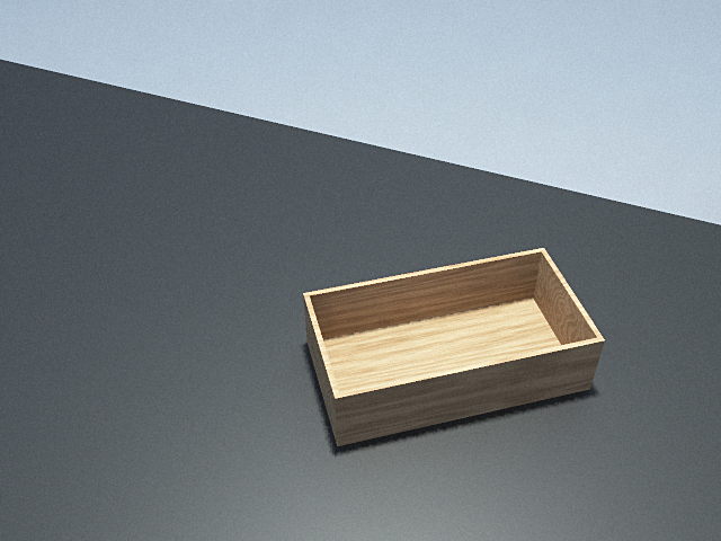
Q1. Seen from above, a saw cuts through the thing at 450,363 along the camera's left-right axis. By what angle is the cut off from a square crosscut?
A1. Around 75 deg

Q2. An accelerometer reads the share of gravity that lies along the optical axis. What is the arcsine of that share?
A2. Around 43 deg

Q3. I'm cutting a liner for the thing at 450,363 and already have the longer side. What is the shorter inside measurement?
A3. Around 79 millimeters

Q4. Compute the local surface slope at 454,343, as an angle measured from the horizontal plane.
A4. Around 0 deg

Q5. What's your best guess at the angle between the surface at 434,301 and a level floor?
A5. Around 90 deg

